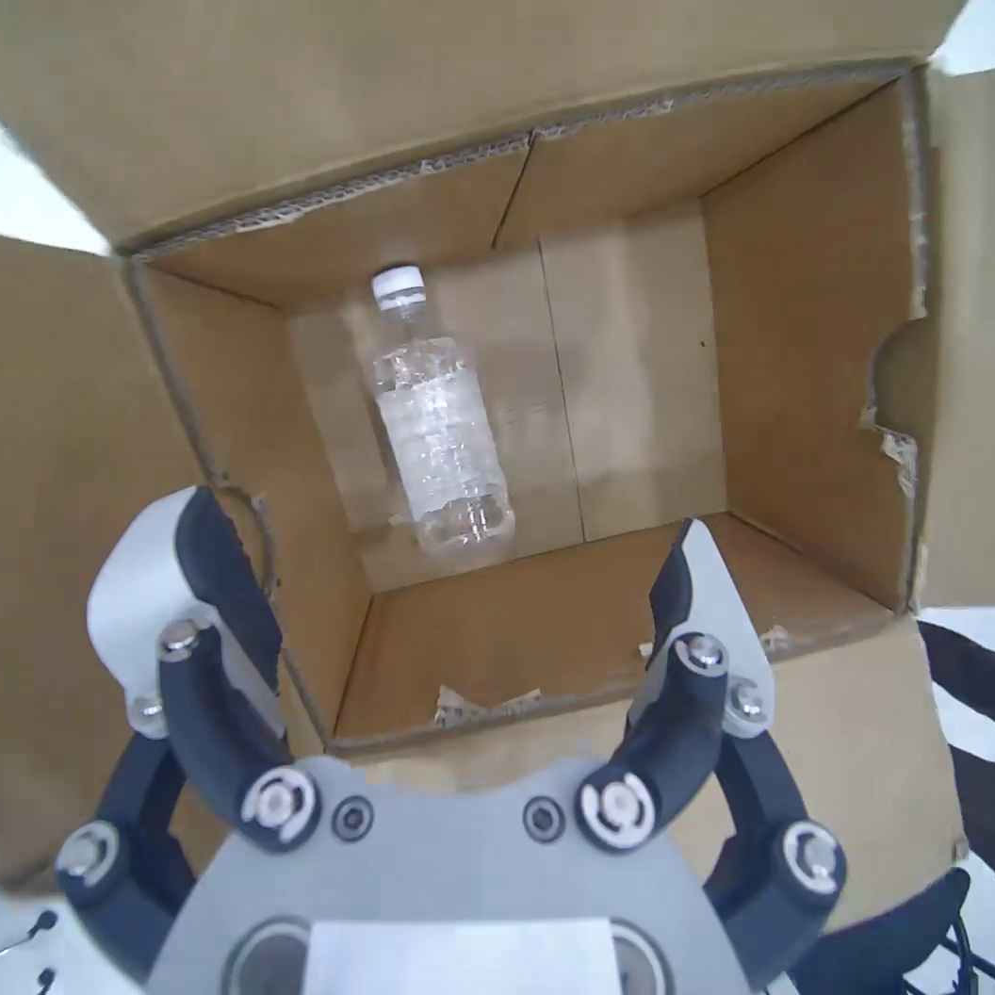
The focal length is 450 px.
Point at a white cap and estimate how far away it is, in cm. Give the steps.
Position in the image: (401, 278)
Endpoints: (372, 290), (423, 281)
Apparent size = √((423 − 372)² + (290 − 281)²) = 52 px
Physical size ≈ 3.0 cm
Depth = focal length × physical size ÷ apparent size = 450 × 3.0 ÷ 52 = 26.0 cm
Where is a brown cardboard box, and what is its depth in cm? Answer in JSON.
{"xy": [674, 226], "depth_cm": 29.0}
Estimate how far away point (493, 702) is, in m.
0.22
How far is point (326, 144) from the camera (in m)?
0.14
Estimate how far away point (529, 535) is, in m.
0.35
